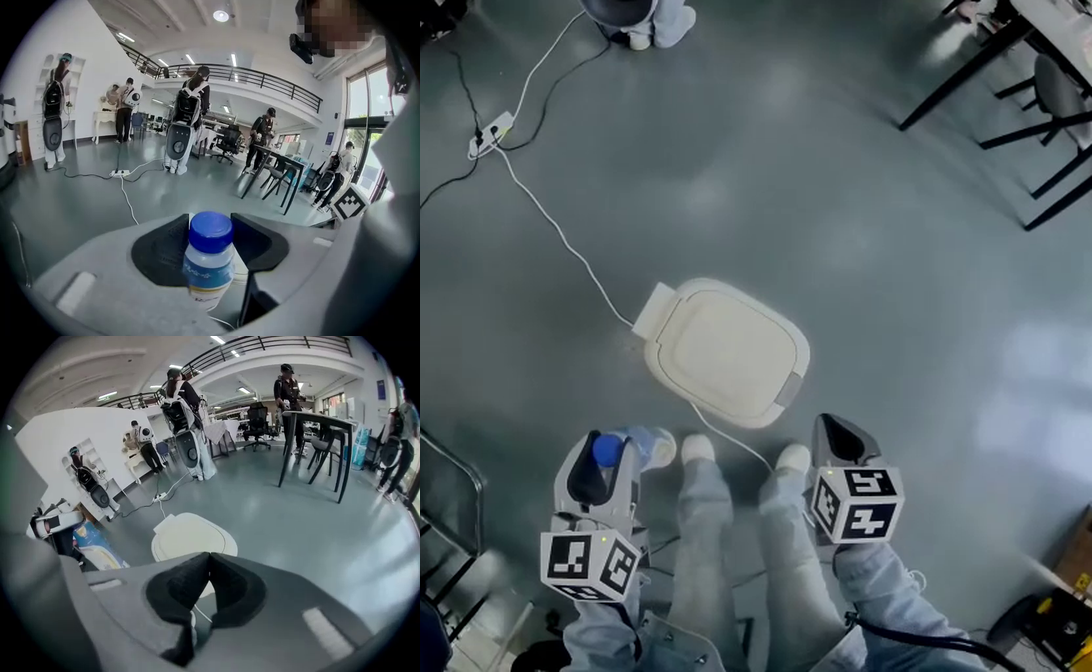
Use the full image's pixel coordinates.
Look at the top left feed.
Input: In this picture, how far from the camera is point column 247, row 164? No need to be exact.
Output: 2.40 metres
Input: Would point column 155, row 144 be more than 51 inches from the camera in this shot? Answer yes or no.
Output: yes
